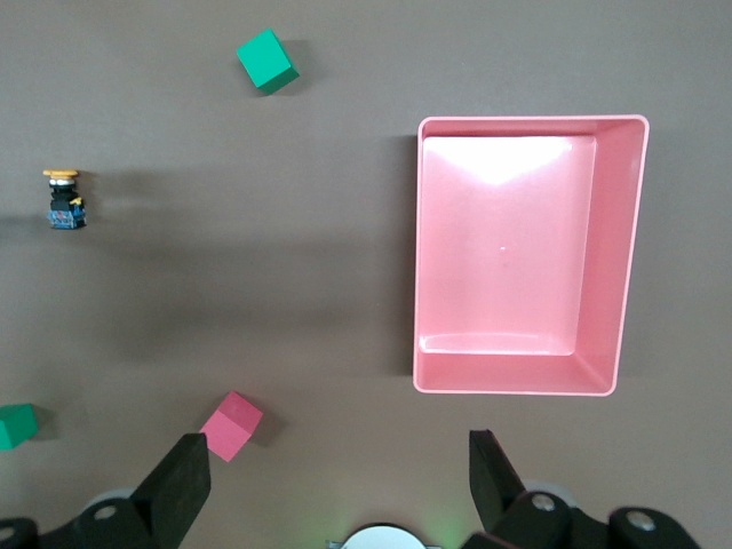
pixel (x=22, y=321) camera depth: 67.0 cm
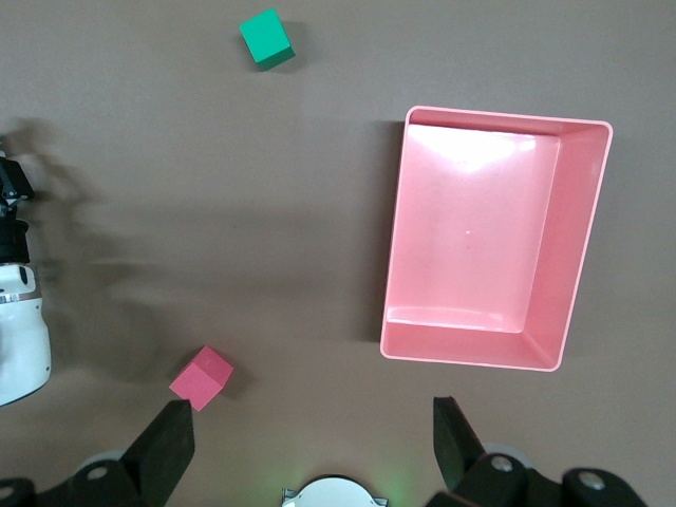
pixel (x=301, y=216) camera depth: 60.7 cm
